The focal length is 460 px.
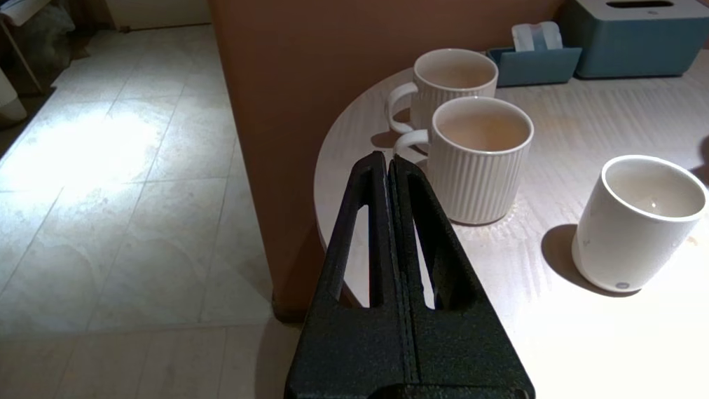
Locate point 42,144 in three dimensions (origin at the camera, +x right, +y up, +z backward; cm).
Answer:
(-119.3, 20.8, -166.5)

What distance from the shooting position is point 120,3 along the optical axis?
2333 mm

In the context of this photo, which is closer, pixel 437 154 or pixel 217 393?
pixel 437 154

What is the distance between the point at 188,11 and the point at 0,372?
197.8 cm

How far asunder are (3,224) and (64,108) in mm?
651

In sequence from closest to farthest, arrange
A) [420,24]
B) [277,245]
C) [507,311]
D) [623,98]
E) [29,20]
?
[507,311] < [623,98] < [420,24] < [277,245] < [29,20]

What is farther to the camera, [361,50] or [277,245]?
[277,245]

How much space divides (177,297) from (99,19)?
1942 millimetres

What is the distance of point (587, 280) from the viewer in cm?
41.0

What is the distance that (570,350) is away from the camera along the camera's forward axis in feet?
1.180

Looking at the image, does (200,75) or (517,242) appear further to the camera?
(200,75)

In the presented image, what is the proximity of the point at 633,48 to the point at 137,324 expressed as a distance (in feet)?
3.976

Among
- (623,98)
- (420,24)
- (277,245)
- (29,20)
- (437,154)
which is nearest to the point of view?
(437,154)

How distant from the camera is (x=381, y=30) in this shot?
698 mm

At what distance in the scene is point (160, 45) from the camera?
7.304 feet

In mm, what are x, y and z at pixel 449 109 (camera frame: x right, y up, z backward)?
(94, 91, -453)

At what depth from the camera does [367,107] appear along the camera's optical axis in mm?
601

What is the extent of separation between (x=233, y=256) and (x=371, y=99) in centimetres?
84.0

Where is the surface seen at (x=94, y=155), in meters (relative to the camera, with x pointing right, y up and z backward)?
(-0.962, 0.162, -1.620)

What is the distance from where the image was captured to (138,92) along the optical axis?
1917 mm

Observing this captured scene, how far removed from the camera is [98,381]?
105.5 cm

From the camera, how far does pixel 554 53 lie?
0.618 m

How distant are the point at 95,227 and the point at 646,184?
145.2cm
